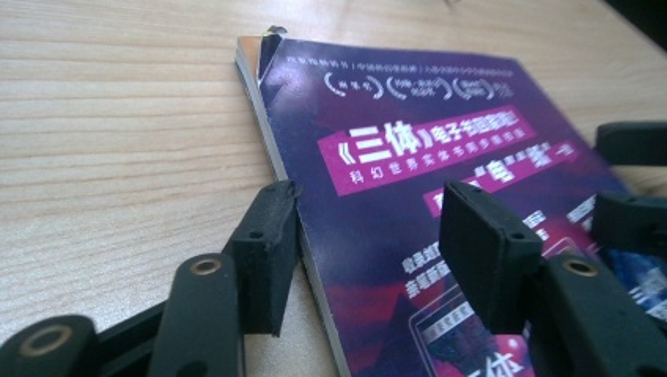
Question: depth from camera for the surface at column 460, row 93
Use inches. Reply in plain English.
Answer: Along the camera's viewing axis, the surface at column 460, row 93 is 7.1 in out.

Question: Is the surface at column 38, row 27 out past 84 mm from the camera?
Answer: yep

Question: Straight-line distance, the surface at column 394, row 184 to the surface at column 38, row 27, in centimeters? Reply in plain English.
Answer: The distance from the surface at column 394, row 184 to the surface at column 38, row 27 is 15.0 cm.

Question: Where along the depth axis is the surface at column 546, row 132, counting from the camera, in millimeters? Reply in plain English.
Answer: The surface at column 546, row 132 sits 189 mm from the camera.

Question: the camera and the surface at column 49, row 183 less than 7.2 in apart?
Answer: yep

